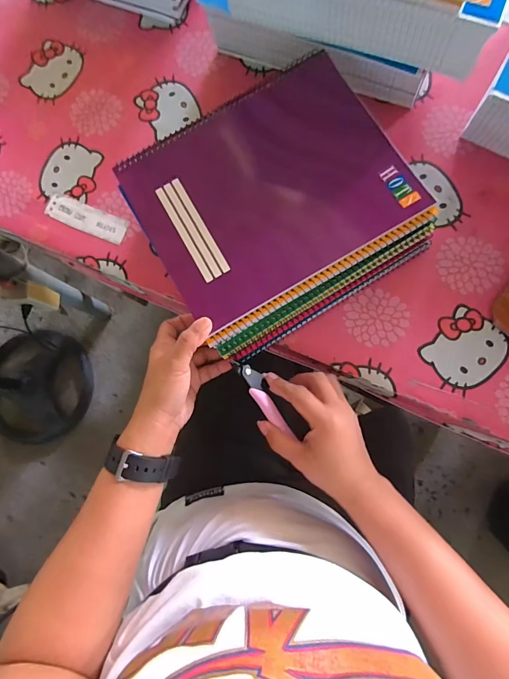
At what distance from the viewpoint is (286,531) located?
33.9cm

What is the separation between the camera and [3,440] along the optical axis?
1.176 metres

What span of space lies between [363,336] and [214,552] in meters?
0.260

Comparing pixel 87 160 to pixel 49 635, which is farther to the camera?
pixel 87 160

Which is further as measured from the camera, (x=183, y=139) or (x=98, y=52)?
(x=98, y=52)

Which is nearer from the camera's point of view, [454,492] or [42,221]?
[42,221]

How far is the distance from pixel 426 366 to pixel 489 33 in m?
0.294

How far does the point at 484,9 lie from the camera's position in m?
0.285

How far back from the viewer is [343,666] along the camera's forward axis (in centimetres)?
19.8

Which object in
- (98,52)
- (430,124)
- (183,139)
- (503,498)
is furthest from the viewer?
(503,498)

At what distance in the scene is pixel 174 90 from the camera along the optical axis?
43.0cm

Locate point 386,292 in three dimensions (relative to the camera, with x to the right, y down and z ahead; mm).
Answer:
(143, -51, 374)

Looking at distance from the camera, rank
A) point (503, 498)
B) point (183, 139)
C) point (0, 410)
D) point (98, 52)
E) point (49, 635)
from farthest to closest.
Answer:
1. point (0, 410)
2. point (503, 498)
3. point (98, 52)
4. point (183, 139)
5. point (49, 635)

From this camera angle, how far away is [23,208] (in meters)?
0.423

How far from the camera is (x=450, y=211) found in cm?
37.9

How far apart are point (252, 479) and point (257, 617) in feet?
0.696

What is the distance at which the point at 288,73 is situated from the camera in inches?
13.81

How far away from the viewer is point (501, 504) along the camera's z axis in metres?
1.034

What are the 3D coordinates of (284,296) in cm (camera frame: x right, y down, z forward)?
(2.9, -4.1, 32.6)

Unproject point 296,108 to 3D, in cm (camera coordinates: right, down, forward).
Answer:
(4.4, -23.8, 35.4)

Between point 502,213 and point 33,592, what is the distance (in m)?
0.567

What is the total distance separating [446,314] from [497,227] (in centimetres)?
11.1

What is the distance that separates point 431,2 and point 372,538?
460mm
